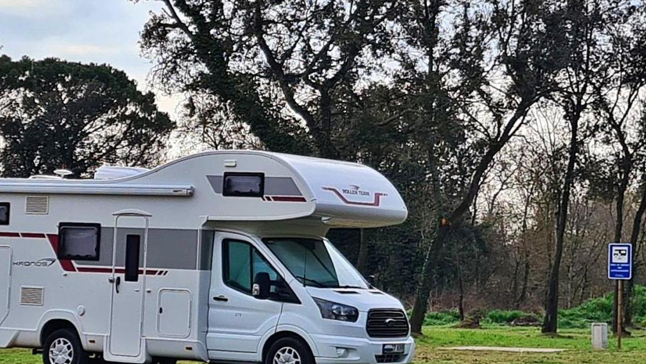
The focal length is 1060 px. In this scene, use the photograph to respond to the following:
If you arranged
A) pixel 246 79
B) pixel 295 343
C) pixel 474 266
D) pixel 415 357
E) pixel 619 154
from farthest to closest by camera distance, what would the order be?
1. pixel 474 266
2. pixel 619 154
3. pixel 246 79
4. pixel 415 357
5. pixel 295 343

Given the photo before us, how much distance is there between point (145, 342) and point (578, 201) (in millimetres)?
30668

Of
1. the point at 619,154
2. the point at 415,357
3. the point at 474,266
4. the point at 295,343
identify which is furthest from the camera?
the point at 474,266

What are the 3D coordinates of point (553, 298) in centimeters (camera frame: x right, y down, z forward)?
(638, 322, 2934)

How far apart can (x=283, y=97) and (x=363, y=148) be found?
7.62ft

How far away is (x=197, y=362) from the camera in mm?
14330

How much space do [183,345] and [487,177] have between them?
27713 millimetres

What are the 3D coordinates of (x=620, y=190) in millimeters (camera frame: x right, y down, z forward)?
(8545, 239, 30575)

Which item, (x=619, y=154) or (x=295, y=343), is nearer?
(x=295, y=343)

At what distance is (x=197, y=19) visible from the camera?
85.0 feet

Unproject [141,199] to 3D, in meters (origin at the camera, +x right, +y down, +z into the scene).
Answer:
(-2.23, 0.21, 12.99)

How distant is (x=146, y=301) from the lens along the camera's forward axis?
12.8m

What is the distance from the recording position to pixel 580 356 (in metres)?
20.0

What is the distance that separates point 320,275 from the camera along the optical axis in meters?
12.6

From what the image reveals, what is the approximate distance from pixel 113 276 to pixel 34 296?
3.88 ft

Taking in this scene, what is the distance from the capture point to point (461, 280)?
1616 inches

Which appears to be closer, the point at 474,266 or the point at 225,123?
the point at 225,123

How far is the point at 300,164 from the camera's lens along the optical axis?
40.3ft

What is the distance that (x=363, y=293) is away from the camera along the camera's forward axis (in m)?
12.5

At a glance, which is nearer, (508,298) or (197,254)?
(197,254)

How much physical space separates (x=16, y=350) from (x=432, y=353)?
25.5ft

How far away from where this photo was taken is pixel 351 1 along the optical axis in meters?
25.0

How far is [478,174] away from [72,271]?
50.1 feet
